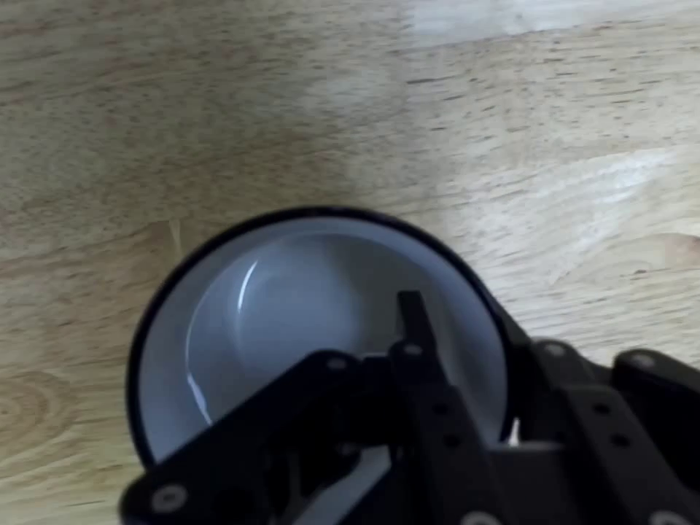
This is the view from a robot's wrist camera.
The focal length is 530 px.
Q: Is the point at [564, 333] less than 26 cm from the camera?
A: yes
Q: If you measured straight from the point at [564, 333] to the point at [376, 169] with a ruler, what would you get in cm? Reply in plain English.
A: The vector from the point at [564, 333] to the point at [376, 169] has a length of 10.0 cm.
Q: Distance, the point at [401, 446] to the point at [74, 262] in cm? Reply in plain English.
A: The straight-line distance between the point at [401, 446] and the point at [74, 262] is 17.0 cm.
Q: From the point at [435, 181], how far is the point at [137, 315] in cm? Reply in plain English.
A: A string stretched from the point at [435, 181] to the point at [137, 315] would measure 13.0 cm.
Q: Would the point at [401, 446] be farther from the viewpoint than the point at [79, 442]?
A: no
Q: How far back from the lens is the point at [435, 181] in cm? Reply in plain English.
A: From the look of it, the point at [435, 181] is 21.3 cm from the camera.
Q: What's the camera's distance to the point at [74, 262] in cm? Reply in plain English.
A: The image puts the point at [74, 262] at a depth of 20.8 cm.
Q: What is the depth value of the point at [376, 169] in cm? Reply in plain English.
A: Seen from the camera, the point at [376, 169] lies at a depth of 21.1 cm.
